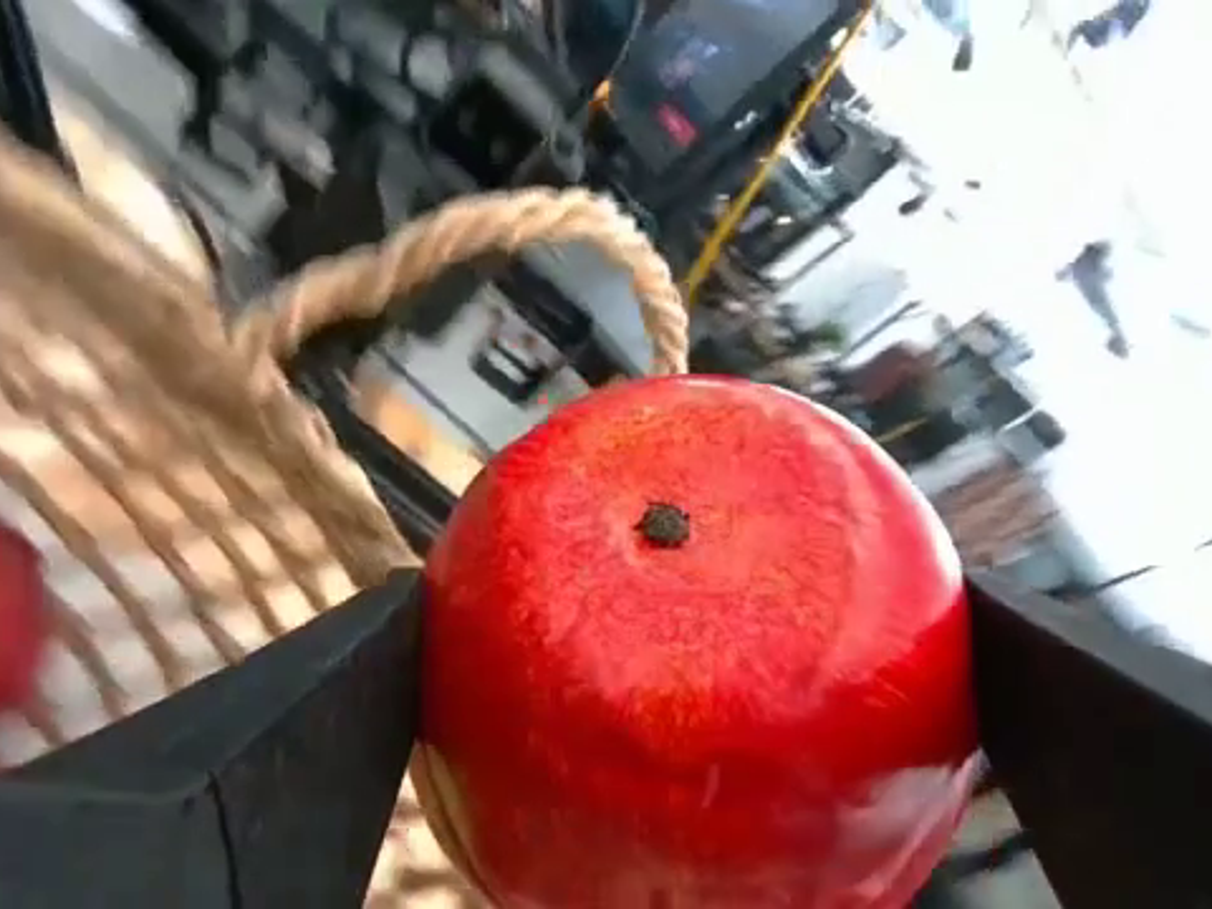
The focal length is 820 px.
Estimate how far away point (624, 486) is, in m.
0.098
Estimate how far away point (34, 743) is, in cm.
27.5
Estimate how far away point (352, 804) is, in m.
0.081
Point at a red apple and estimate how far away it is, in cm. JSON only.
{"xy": [698, 720], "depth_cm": 8.3}
